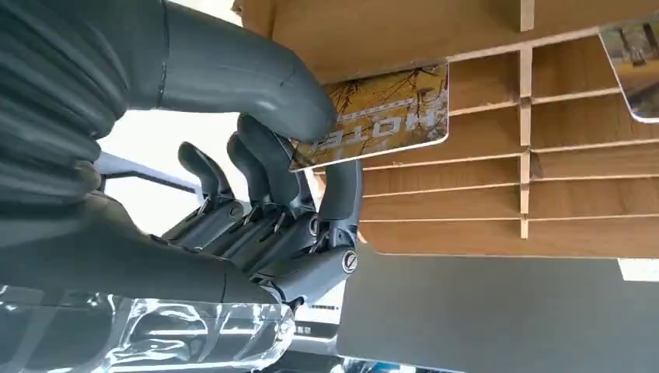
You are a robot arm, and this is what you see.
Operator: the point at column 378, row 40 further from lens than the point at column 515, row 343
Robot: No.
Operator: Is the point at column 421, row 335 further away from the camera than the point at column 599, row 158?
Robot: Yes.
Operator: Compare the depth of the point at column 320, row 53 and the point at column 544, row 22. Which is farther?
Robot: The point at column 320, row 53.
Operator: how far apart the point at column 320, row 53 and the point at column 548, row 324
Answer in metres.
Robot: 0.320 m.
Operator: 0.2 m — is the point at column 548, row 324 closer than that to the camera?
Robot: No.
